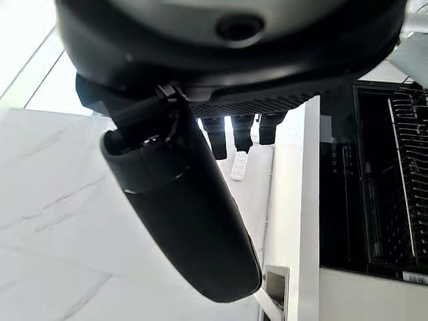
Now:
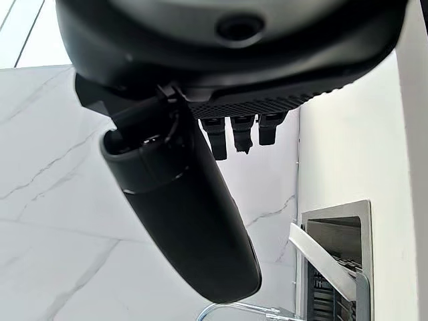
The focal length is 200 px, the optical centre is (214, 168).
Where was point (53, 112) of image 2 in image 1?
[69, 154]
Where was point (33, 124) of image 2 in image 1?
[49, 162]
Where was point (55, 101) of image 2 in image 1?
[71, 146]
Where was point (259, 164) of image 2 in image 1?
hidden
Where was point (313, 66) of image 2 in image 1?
on the gripper
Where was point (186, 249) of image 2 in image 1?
on the gripper
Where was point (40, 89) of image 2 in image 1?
[59, 132]
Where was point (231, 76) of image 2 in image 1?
on the gripper
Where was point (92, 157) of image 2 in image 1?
[99, 199]
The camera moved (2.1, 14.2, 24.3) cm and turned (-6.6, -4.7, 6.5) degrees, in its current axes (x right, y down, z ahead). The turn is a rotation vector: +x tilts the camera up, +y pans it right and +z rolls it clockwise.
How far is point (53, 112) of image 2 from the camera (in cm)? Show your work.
Same point in image 1: (69, 154)
Lens distortion: small
Without the rotation = (69, 154) rotated by (6.6, 4.7, -6.5) degrees = (90, 147)
Parallax in x = 90 - 53 = 37 px
Pixels from centre = 90 - 214 = -124 px
Depth = (focal length · move right - pixels from centre · move ahead) / parallax = (200 · 2.1 - (-124) · 24.3) / 37 = (420 - (-3013.2)) / 37 = 3433.2 / 37 = 92.8 cm
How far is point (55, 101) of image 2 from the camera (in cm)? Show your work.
Same point in image 1: (71, 146)
Lens distortion: small
Without the rotation = (71, 146) rotated by (6.6, 4.7, -6.5) degrees = (90, 139)
Parallax in y = 139 - 101 = 38 px
Pixels from centre = 139 - 168 = -29 px
Depth = (focal length · move down - pixels from centre · move ahead) / parallax = (200 · 14.2 - (-29) · 24.3) / 38 = (2840 - (-704.7)) / 38 = 3544.7 / 38 = 93.3 cm
